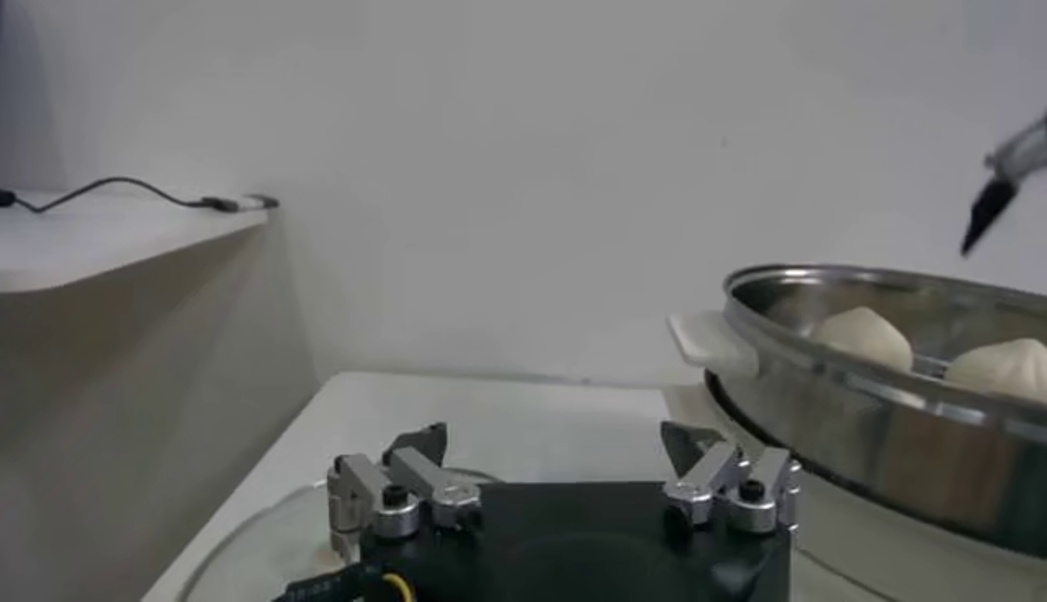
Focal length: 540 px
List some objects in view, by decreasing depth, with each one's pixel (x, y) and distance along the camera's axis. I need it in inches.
1. black cable: [7, 198]; 22.3 in
2. white shelf: [89, 236]; 18.4 in
3. white steamed bun: [861, 332]; 16.8 in
4. white steamed bun: [1018, 367]; 14.9 in
5. silver metal steamer pot: [925, 447]; 10.3 in

